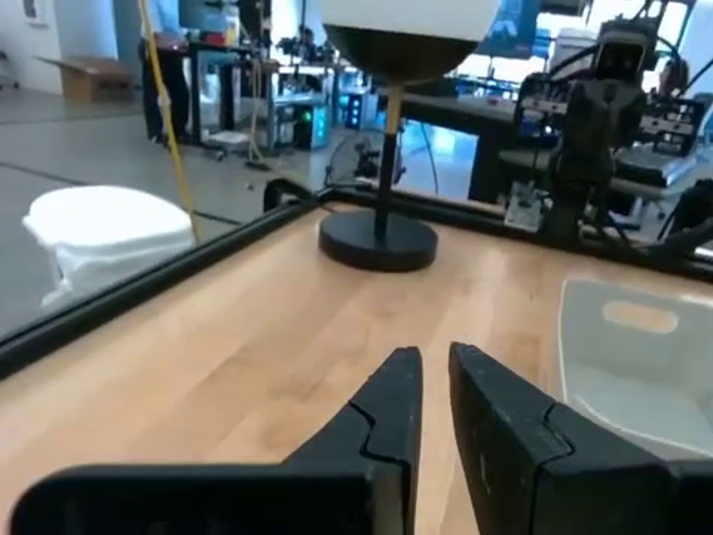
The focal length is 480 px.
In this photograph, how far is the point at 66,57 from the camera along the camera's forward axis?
212.25 inches

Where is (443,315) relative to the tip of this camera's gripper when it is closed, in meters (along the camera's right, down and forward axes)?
(0.072, 0.029, 0.379)

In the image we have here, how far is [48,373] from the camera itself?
0.35 meters

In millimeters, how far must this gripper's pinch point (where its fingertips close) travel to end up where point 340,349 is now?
314

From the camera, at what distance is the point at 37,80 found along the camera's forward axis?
5483mm

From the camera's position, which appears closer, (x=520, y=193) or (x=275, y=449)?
(x=275, y=449)

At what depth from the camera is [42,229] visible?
1209 mm

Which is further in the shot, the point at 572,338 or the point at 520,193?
the point at 520,193

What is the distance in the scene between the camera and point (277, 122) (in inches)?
176.73

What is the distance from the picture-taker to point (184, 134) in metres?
4.39

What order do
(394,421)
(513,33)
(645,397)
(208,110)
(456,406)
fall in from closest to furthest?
(394,421) → (456,406) → (645,397) → (513,33) → (208,110)

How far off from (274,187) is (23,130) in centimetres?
473.6

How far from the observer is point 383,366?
9.0cm

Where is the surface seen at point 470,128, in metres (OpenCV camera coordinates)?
(0.275, -0.334, 1.148)

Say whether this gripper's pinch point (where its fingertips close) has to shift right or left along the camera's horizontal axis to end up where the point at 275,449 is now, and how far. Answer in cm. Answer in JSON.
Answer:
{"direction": "left", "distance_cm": 6.8}

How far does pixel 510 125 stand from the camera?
106.4cm

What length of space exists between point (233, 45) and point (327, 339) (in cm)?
420.1

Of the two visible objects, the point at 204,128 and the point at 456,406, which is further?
the point at 204,128

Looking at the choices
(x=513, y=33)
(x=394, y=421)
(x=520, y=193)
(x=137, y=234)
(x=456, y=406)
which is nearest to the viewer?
(x=394, y=421)

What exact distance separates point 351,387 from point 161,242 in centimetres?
100.2

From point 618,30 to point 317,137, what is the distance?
13.840 ft

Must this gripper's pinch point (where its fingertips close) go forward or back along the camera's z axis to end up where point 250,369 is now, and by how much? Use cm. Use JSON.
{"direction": "forward", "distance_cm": 27.1}

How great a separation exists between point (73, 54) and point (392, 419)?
6617 mm

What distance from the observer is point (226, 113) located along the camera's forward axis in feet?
14.69

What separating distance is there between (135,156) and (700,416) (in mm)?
4343

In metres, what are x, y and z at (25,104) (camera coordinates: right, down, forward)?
(-3.533, -1.741, 5.362)

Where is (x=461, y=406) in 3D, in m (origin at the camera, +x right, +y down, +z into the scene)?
(0.021, 0.027, 0.092)
